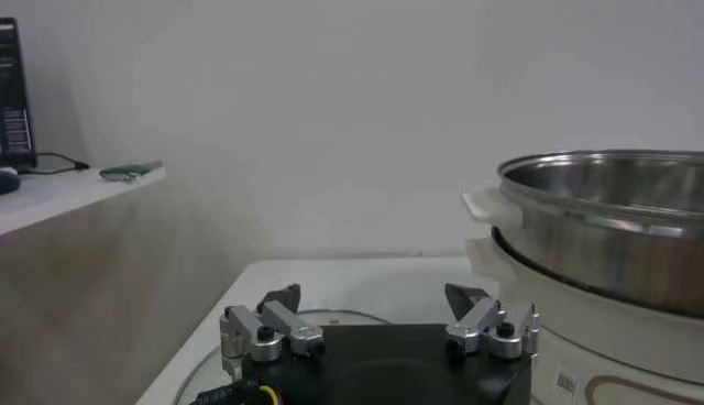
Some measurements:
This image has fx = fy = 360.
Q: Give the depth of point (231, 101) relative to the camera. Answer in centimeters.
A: Approx. 66.5 cm.
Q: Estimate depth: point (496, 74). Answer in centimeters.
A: Approx. 61.5 cm.
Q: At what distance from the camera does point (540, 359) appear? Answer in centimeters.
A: Approx. 34.0 cm.
